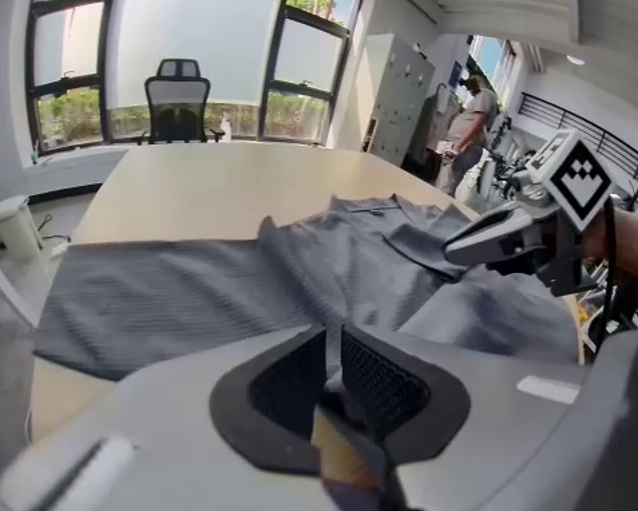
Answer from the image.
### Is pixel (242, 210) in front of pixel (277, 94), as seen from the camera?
yep

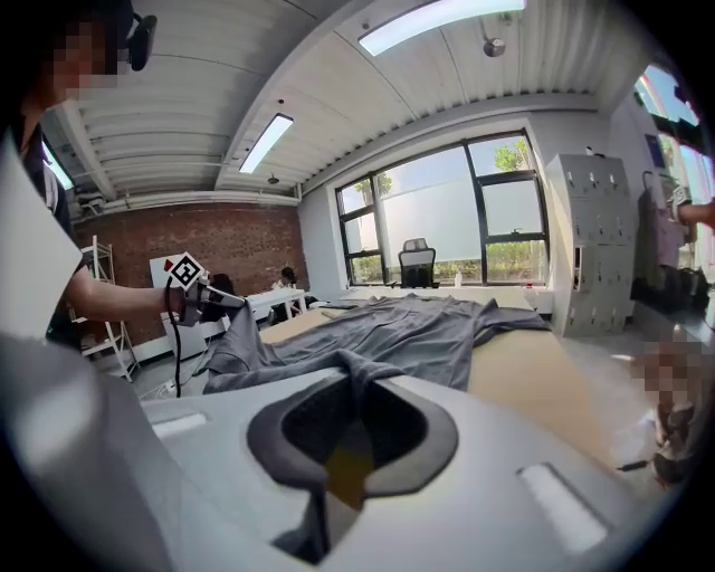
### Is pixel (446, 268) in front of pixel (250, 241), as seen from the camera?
yep

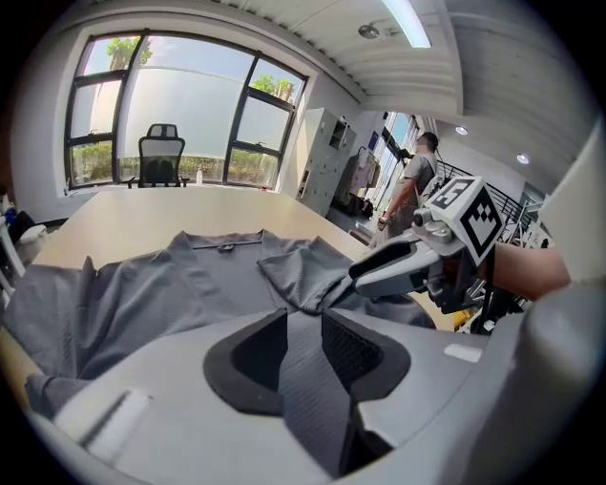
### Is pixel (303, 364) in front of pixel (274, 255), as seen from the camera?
yep

